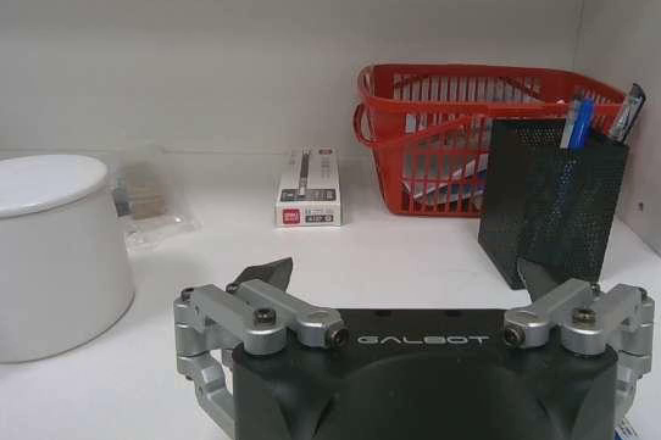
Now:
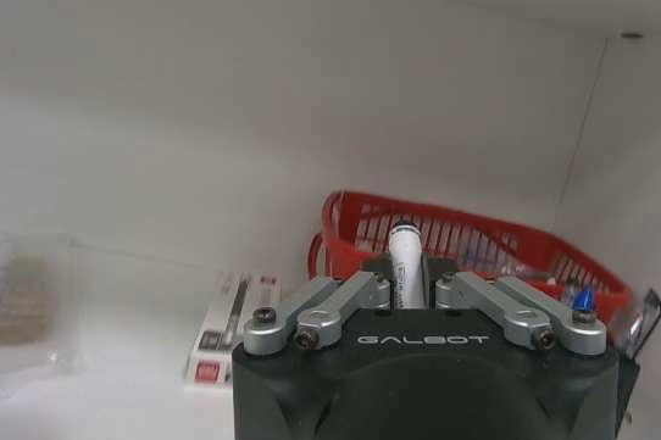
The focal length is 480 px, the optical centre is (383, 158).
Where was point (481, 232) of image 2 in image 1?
[505, 81]
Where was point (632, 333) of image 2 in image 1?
[621, 121]
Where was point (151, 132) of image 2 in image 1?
[201, 44]
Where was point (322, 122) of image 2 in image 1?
[344, 6]
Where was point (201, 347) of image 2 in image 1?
[283, 200]
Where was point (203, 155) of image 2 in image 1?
[248, 56]
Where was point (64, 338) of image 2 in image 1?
[180, 209]
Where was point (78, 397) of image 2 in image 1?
[203, 242]
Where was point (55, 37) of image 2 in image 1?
out of view
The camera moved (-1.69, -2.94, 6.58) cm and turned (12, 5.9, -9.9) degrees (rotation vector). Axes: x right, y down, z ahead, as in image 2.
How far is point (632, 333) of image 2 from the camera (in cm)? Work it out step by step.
Match in image 1: (621, 121)
Lens distortion: small
Corrected for the turn = (621, 121) rotated by (-12, -5.9, 9.9) degrees = (559, 257)
Shift in y = 257 - 333 = -76 px
Pixels from centre = 257 - 158 = 99 px
Depth = (focal length * move down - pixels from centre * move ahead) / shift = (480 * (-2.94) - 99 * 6.58) / (-76) = (-1411.2 - 651.42) / (-76) = -2062.62 / (-76) = 27.1 cm
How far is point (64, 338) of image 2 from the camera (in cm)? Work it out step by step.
Match in image 1: (180, 209)
Lens distortion: small
Corrected for the turn = (180, 209) rotated by (-12, -5.9, 9.9) degrees = (94, 275)
Shift in y = 275 - 338 = -63 px
Pixels from centre = 275 - 158 = 117 px
Depth = (focal length * move down - pixels from centre * move ahead) / shift = (480 * (-2.94) - 117 * 6.58) / (-63) = (-1411.2 - 769.86) / (-63) = -2181.06 / (-63) = 34.6 cm
